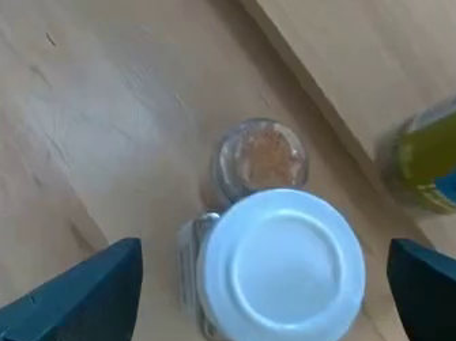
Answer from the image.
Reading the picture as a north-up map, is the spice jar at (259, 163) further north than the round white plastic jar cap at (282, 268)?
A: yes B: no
A: yes
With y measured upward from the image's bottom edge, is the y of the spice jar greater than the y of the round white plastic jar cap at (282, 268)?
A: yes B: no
A: yes
